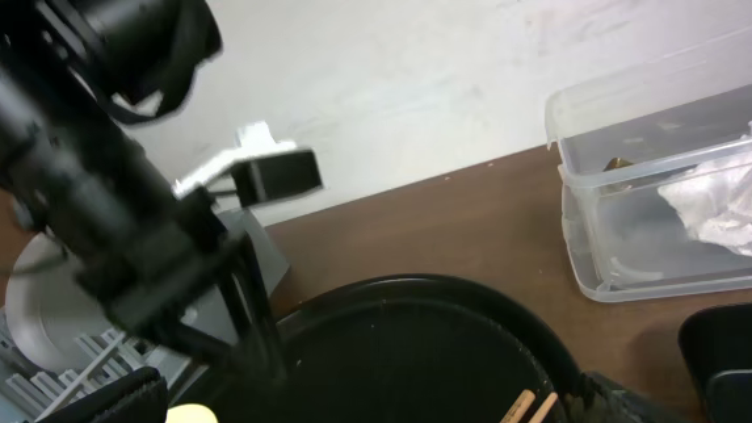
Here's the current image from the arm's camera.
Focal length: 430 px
Check whether the white tissue near (727, 196) sits less than 0.48 m away from the jaw tips. Return JSON. -> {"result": true}
